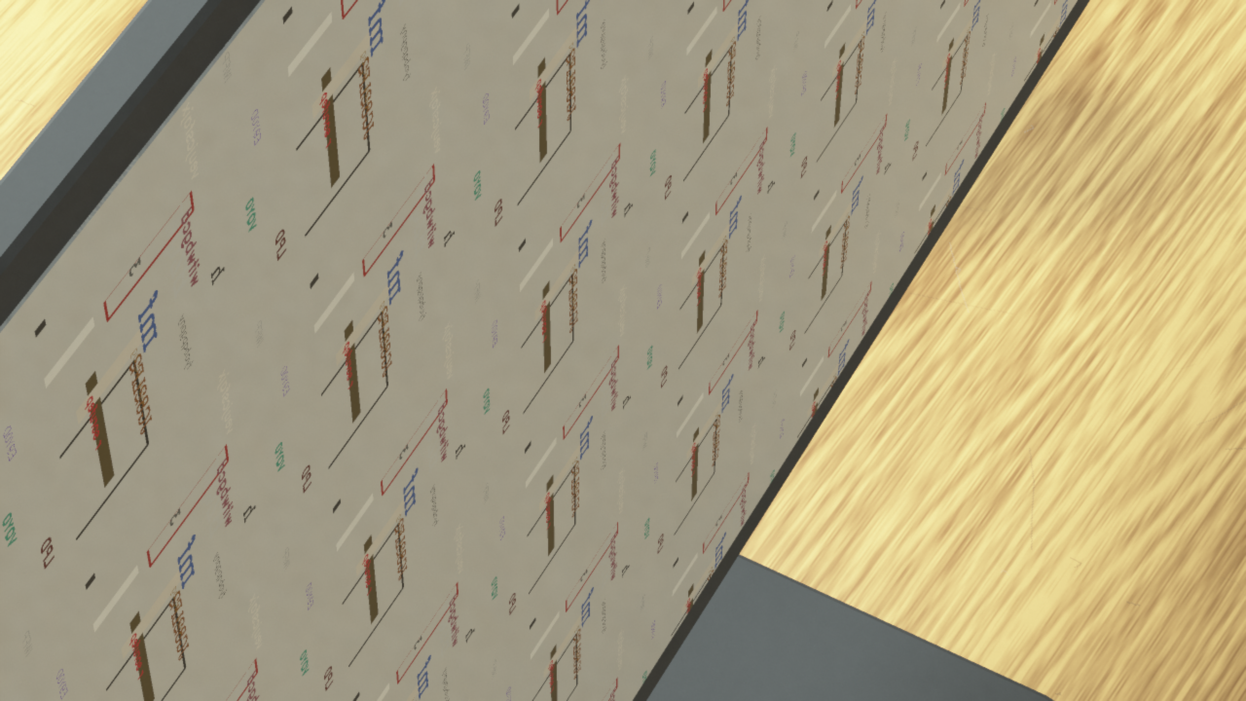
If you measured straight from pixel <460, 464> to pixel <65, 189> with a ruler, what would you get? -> 7.2 inches
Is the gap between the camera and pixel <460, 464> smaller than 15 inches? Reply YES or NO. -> NO
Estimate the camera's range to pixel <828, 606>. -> 37.1 inches
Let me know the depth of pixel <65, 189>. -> 18.3 inches
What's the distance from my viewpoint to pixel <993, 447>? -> 38.6 inches
